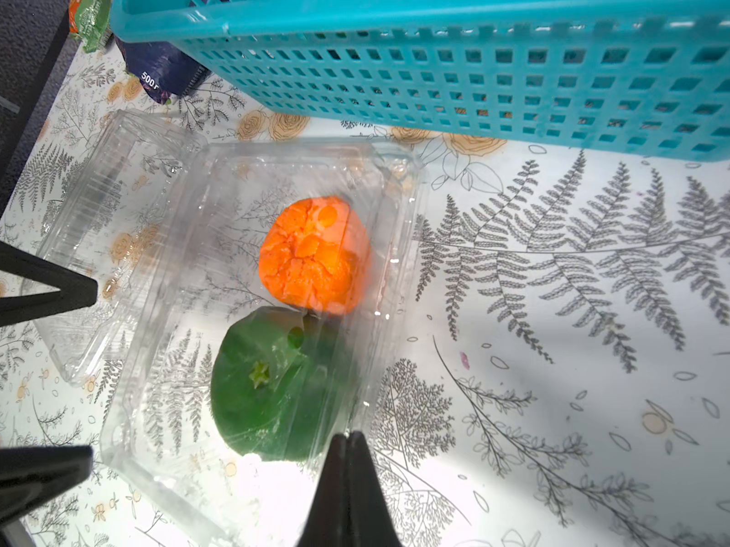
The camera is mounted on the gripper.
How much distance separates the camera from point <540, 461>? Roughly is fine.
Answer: I'd estimate 14 centimetres.
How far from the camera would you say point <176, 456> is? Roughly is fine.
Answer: It's about 21 centimetres away.
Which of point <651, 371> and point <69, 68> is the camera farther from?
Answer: point <69, 68>
